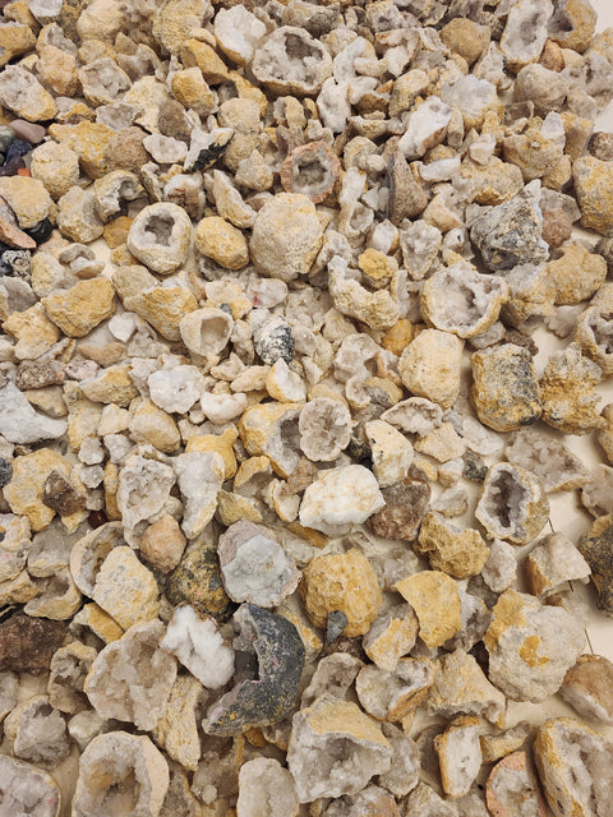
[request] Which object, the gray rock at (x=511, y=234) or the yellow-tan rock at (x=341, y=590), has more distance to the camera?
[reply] The gray rock.
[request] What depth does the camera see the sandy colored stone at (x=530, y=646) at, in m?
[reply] 0.406 meters.
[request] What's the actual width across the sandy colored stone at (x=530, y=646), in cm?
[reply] 5.5 centimeters.
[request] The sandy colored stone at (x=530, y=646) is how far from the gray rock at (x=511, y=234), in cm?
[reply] 27.3 centimeters.
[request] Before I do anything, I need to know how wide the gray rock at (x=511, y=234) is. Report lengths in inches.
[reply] 2.1 inches.
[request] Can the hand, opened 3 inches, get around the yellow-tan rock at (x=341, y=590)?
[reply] Yes.
